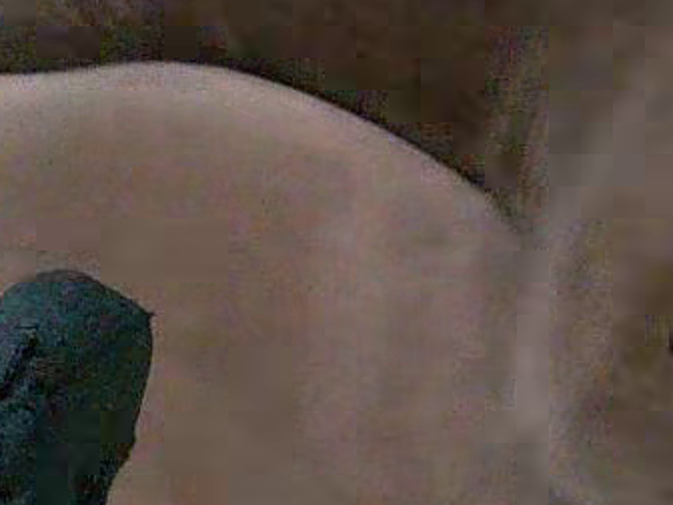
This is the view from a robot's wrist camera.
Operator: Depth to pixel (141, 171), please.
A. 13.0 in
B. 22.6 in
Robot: B
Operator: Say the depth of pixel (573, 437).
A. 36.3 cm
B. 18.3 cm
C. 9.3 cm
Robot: A
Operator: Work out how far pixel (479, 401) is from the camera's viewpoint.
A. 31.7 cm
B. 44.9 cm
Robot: B
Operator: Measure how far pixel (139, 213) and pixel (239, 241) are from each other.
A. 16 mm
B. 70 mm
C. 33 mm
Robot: B
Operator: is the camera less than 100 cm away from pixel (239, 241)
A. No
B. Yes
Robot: B
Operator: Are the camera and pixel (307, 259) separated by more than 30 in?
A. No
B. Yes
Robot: A
